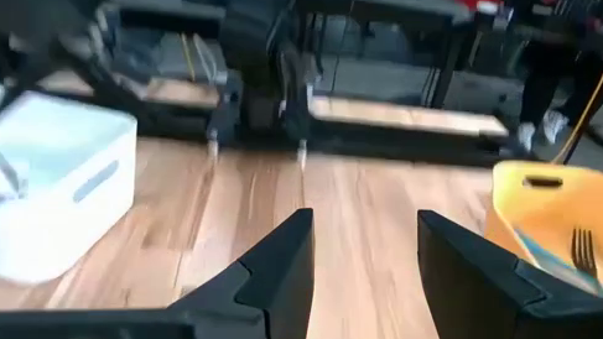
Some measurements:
The yellow bin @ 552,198 is positioned to the gripper's right.
From the current fingertip position, the fork @ 582,251 is reached by moving 24.7 cm right, 18.4 cm down and 25.7 cm forward.
Counting only the direction the gripper points, the yellow bin is ahead of the jaw tips by 28.9 cm.
